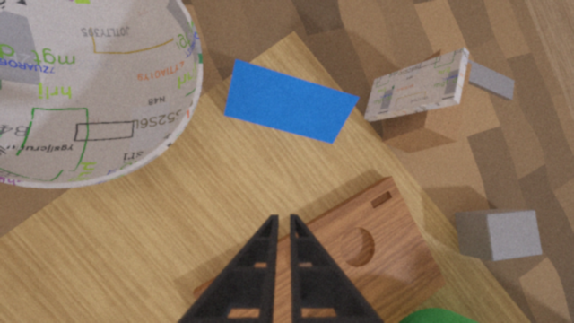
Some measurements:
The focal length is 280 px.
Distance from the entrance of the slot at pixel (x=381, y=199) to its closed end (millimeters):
6
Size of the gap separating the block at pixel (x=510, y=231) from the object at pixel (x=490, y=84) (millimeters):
133
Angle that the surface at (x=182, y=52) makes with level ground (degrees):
53
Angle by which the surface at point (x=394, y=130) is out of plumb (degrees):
0
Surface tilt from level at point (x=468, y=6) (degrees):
0
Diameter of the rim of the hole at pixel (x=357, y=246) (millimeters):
35
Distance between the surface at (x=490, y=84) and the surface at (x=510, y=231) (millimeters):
172
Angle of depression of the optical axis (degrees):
73
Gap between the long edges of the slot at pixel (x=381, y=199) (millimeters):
8
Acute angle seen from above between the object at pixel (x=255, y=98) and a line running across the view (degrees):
11
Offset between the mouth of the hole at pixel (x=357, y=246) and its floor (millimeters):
7
